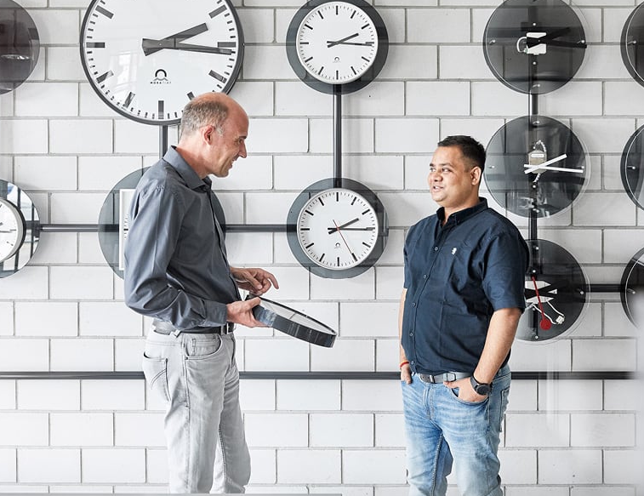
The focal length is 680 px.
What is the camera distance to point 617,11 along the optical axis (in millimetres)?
2459

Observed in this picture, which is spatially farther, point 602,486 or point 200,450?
point 602,486

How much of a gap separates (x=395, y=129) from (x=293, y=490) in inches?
54.5

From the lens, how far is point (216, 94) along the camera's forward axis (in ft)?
6.29

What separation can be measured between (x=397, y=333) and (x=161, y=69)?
4.21 ft

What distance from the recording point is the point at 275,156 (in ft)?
8.09

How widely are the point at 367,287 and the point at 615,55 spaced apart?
1.24 metres

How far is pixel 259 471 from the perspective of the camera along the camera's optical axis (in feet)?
8.26

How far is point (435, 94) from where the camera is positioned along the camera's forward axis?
2.46 meters

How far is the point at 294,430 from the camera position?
2.52 meters

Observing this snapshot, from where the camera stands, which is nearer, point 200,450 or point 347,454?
point 200,450

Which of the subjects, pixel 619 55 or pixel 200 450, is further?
pixel 619 55

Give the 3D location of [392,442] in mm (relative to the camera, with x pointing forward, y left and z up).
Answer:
(2535, -265, -730)

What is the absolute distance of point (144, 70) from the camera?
94.8 inches

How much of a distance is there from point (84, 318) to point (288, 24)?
1312 mm

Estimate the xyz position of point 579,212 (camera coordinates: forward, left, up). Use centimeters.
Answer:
(248, -95, 13)

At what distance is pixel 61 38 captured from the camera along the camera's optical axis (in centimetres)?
246

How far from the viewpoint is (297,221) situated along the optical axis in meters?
2.42

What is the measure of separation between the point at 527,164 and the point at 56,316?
1809mm

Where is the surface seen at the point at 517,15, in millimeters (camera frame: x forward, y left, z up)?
(2424, -702, 833)

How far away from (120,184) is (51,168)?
10.5 inches
